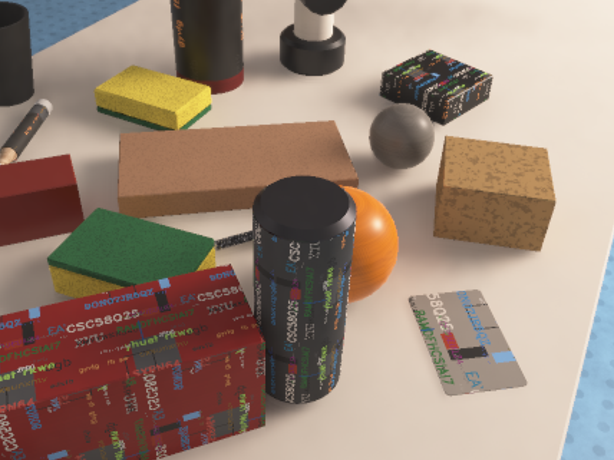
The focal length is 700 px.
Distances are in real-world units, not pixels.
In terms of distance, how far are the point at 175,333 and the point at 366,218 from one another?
0.483 feet

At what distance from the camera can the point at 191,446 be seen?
39.5 centimetres

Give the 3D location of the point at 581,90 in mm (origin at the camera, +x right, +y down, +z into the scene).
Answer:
(295, -149, 747)

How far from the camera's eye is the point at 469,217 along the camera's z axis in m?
0.529

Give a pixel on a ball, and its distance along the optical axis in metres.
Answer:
(402,136), 0.579 metres

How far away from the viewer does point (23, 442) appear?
343 mm

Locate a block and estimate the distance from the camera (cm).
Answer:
[5,204], 50.0 cm

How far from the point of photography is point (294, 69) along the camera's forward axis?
745 millimetres

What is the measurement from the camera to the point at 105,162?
0.609m

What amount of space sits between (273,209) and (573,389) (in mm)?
231

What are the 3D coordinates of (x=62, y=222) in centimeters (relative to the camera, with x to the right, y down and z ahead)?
(-18.1, -0.5, 52.7)

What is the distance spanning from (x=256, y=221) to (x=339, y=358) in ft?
0.368

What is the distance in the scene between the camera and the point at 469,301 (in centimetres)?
49.3

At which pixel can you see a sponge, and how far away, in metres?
(125,254), 0.472 metres

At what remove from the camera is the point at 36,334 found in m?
0.361

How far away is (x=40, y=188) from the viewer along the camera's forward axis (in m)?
0.505
